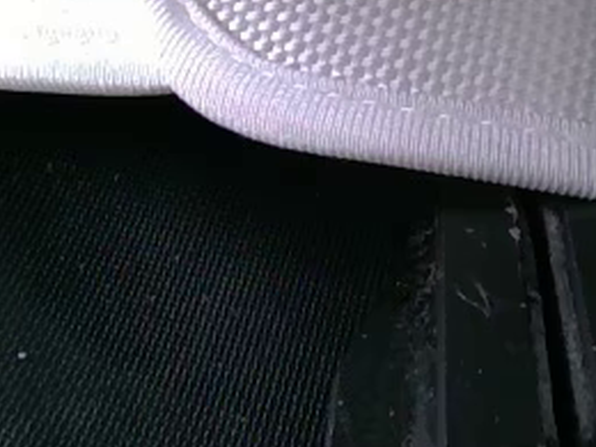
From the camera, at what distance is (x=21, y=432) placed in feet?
0.297

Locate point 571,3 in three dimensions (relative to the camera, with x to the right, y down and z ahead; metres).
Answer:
(0.026, -0.021, 0.083)

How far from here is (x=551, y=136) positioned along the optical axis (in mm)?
82

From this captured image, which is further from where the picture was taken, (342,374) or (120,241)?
(120,241)

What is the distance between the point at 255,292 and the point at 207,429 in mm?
15

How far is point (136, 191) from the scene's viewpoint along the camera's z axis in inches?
4.11

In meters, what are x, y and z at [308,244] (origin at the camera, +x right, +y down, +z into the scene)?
(0.001, 0.002, 0.100)

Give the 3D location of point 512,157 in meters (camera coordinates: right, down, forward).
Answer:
(0.020, -0.006, 0.081)

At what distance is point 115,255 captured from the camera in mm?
101

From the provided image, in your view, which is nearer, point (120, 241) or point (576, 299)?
point (576, 299)

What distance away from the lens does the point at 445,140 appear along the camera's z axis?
0.082 metres

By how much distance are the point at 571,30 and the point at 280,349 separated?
43 millimetres

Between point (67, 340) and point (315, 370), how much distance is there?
2.5cm

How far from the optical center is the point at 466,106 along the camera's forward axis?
8.2cm

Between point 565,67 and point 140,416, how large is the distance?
0.052 metres

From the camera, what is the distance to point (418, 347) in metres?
0.064

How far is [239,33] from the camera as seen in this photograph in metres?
0.081

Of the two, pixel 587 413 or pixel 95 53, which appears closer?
pixel 587 413

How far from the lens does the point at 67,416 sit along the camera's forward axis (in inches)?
3.59

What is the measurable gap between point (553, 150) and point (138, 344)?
0.148ft

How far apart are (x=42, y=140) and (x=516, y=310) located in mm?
63
